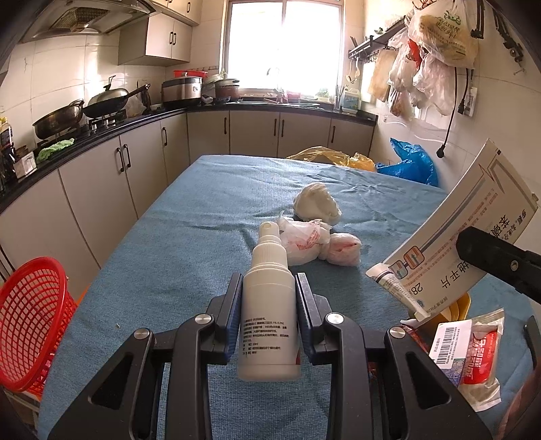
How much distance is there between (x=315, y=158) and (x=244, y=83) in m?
1.402

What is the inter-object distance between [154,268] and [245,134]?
4.732 ft

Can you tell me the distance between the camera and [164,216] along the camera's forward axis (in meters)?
0.261

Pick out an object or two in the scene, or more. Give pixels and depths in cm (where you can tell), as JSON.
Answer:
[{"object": "white spray bottle", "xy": [269, 311], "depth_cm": 9.0}, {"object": "blue table", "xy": [169, 244], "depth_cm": 21.9}, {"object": "red-white sachet", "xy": [480, 355]}, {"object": "red mesh basket", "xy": [30, 325]}, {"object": "white wad", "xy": [318, 203], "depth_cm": 24.1}]

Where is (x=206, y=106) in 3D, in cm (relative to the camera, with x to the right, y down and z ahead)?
(-48.4, -90.6, 135.4)

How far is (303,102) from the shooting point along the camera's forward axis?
1638mm

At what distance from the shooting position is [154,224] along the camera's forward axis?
24.5 cm

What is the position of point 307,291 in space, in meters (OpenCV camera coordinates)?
(0.019, 0.033, 0.100)

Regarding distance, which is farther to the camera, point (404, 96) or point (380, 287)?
point (404, 96)

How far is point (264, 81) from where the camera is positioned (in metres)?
1.676

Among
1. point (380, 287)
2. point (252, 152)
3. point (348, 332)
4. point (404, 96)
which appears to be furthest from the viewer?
point (252, 152)

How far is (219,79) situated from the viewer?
1.530m

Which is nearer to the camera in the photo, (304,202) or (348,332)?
(348,332)

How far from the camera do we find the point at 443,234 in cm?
8.9

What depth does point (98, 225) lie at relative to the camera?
28.10 inches

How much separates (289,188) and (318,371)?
11.51 inches

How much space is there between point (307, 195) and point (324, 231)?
2.65 inches

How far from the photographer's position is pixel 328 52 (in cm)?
141.4
